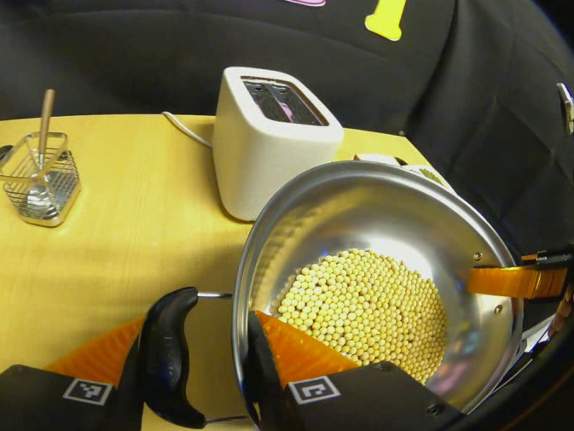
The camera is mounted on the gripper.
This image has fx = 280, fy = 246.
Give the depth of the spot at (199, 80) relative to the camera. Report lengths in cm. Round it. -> approximately 57cm
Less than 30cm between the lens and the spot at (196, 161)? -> no
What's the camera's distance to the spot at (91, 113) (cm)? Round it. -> approximately 52cm
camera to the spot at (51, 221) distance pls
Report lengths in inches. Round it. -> approximately 10in
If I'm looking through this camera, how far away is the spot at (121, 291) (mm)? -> approximately 257mm
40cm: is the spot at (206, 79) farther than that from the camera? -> yes
